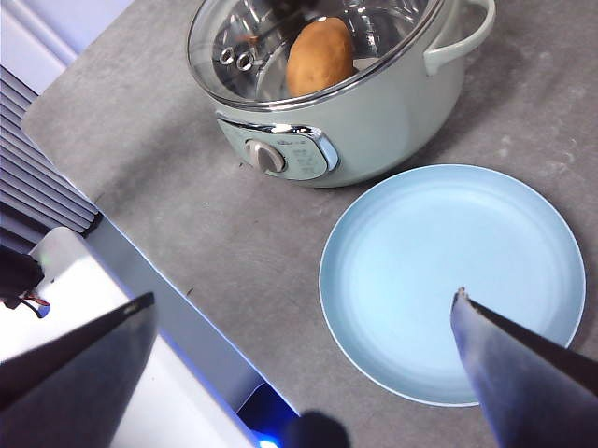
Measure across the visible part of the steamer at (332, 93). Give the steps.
Physical size ≈ 22.5 cm
Edges: (206, 93), (459, 93)
Size in the image = 459 − 206 = 253 px
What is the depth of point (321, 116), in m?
0.326
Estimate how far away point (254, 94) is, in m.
0.454
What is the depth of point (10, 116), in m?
1.250
